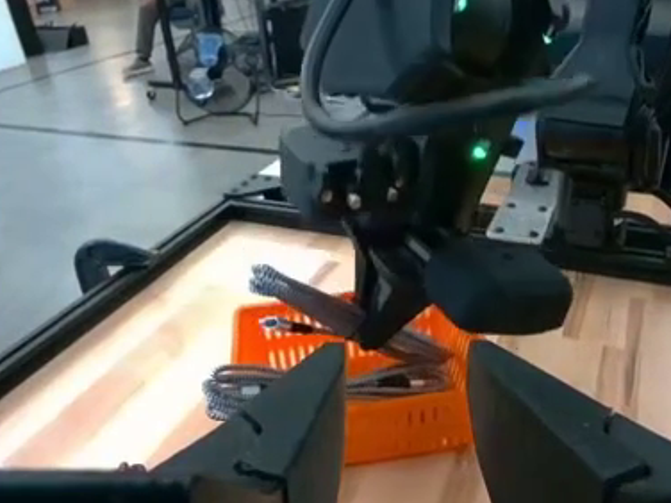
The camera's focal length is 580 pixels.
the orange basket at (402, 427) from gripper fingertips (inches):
9.0
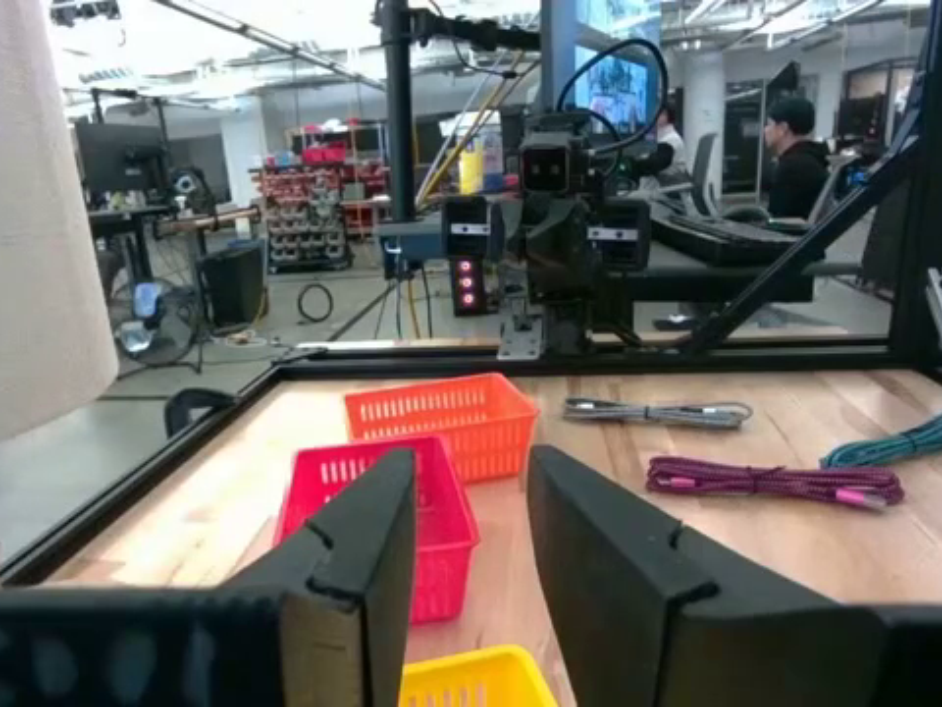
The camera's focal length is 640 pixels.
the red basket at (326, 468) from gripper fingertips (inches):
12.8
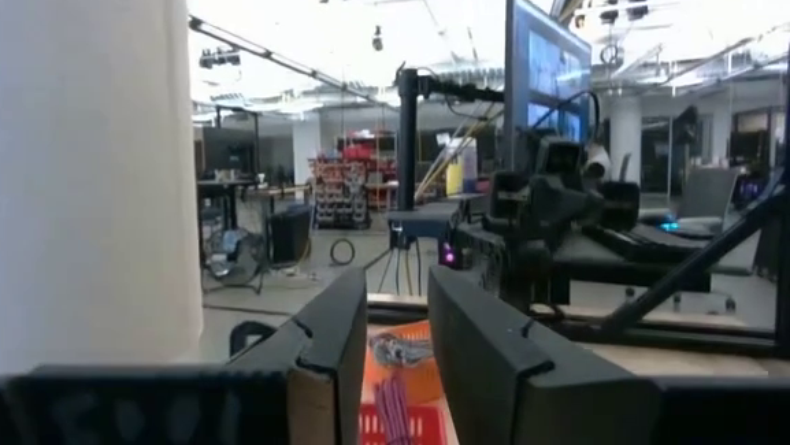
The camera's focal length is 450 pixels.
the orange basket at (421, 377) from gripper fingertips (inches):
13.1
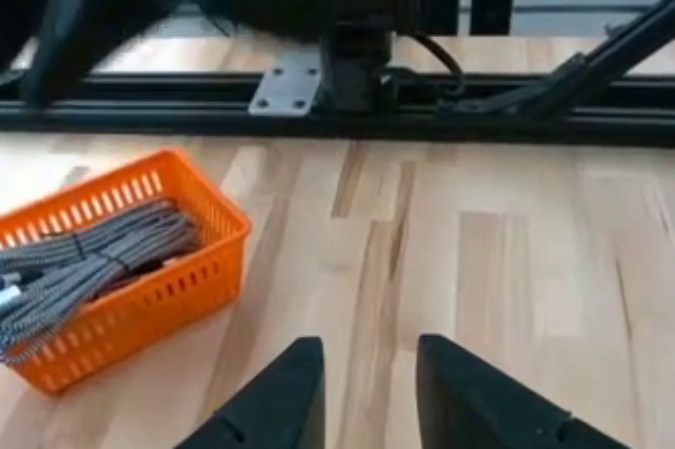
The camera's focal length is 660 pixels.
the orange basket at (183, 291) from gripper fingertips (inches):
10.7
